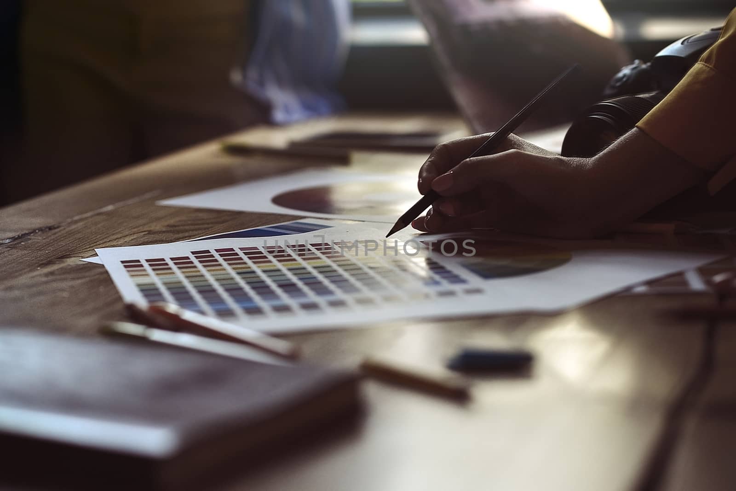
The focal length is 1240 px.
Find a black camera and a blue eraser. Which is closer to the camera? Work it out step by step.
Black camera: pixel (635, 95), depth ≈ 83.3 cm
Blue eraser: pixel (489, 359), depth ≈ 55.1 cm
Comparison: 55.1 < 83.3
Closer to the camera: blue eraser
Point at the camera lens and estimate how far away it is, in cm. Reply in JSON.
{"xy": [606, 123], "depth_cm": 80.3}
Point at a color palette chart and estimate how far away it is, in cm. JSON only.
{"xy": [371, 276], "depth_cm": 66.4}
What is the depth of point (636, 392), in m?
0.532
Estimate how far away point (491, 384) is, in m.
0.540
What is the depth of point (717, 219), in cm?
79.9
